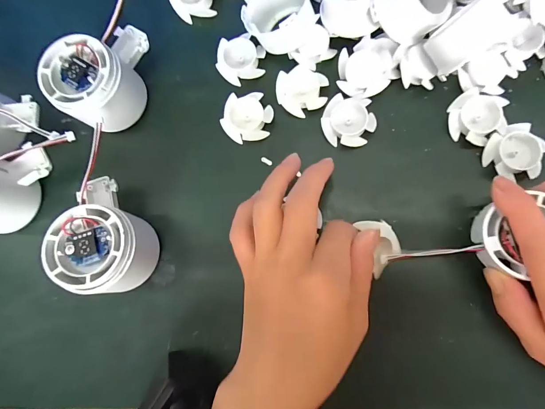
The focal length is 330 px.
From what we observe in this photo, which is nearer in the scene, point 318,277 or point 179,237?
point 318,277

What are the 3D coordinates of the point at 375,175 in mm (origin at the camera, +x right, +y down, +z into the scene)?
(82, -23, 253)

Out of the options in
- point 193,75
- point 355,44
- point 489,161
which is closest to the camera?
point 489,161

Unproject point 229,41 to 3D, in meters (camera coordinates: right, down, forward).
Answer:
(-0.035, -0.134, 0.273)

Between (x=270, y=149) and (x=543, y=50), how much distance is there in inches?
8.60

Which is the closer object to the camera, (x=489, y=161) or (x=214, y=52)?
(x=489, y=161)

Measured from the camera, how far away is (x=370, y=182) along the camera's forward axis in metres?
0.253

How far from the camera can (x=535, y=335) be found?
189 millimetres

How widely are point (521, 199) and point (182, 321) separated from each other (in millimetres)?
244

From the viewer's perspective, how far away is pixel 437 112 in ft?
0.823

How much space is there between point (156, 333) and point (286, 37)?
0.838 ft

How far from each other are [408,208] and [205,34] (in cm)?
23.1

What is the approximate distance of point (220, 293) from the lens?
261 mm

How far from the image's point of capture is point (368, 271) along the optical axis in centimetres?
19.3

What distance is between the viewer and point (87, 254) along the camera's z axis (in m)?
0.222

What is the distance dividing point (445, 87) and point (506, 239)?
128 mm

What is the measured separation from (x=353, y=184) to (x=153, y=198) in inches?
6.66

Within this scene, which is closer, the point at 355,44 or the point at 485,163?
the point at 485,163

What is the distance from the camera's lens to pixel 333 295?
0.176 metres

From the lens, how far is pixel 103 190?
0.260 metres

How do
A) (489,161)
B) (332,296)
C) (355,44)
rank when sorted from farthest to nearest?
(355,44) → (489,161) → (332,296)

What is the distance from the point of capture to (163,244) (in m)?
0.269

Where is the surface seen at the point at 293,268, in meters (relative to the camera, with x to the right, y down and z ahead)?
(0.012, 0.035, 0.182)
